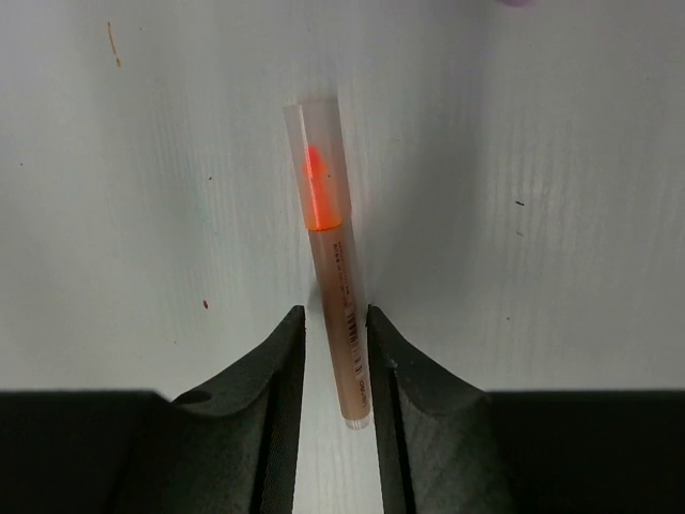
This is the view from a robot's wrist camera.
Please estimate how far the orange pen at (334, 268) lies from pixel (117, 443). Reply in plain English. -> That's roughly 4.4 inches.
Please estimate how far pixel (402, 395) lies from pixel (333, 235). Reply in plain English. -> That's roughly 2.8 inches.
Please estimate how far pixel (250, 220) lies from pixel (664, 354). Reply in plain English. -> That's roughly 5.6 inches.
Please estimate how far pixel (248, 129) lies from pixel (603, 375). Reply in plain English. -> That's roughly 5.6 inches.
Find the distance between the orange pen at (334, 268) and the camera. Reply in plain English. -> That's 5.6 inches.
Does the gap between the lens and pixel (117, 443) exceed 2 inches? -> nope
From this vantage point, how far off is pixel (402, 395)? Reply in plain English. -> The camera is 2.9 inches from pixel (402, 395).
